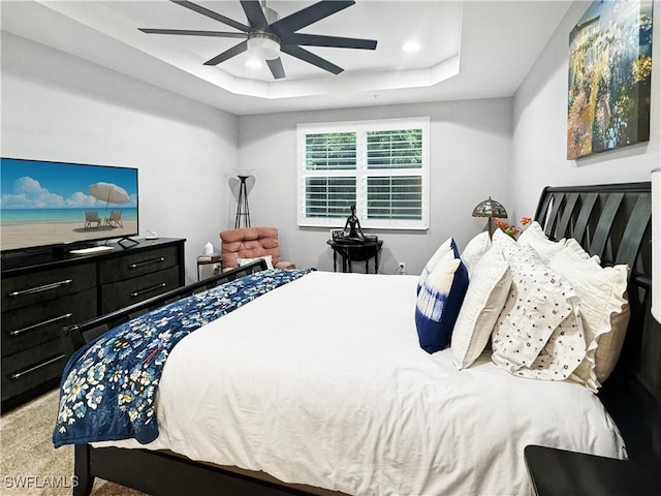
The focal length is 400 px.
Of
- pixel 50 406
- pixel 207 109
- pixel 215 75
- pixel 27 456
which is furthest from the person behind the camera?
pixel 207 109

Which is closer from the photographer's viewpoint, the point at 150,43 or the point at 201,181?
the point at 150,43

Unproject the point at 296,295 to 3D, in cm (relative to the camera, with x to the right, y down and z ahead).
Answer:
(-20, 29, 245)

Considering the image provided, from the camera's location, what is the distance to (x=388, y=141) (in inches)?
206

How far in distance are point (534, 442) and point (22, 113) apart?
12.2 ft

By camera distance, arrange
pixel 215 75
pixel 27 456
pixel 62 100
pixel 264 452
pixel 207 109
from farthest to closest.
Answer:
pixel 207 109 → pixel 215 75 → pixel 62 100 → pixel 27 456 → pixel 264 452

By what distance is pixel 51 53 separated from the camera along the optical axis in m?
3.16

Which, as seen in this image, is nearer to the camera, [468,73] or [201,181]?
[468,73]

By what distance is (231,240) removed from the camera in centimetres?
483

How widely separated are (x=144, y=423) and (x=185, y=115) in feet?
13.1

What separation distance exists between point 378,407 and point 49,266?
2453mm

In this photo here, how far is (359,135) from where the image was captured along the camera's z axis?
530 cm

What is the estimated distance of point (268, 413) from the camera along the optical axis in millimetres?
1426

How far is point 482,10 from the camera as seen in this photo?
252 cm

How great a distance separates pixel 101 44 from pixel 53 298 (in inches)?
77.4

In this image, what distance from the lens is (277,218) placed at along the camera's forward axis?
568cm

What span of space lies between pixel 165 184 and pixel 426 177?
3090mm

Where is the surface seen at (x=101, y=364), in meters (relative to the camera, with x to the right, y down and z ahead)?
(-0.89, 0.45, 1.57)

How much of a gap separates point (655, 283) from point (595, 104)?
1.48 metres

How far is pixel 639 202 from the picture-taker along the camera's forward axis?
1407 millimetres

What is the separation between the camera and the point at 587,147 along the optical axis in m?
2.02

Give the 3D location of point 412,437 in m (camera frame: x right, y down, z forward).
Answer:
(0.26, 0.61, 1.29)

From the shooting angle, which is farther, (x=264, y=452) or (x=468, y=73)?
(x=468, y=73)
